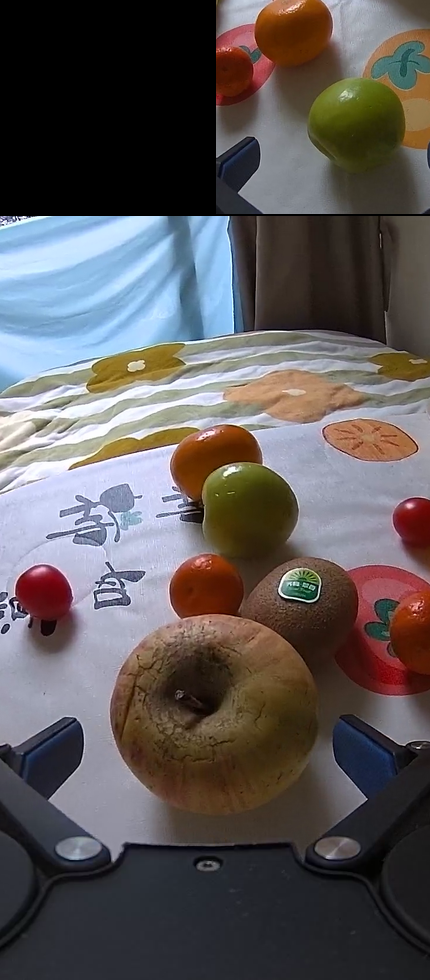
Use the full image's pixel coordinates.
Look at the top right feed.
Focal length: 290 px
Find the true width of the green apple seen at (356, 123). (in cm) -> 5.1 centimeters.
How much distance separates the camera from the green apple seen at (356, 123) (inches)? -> 5.7 inches.
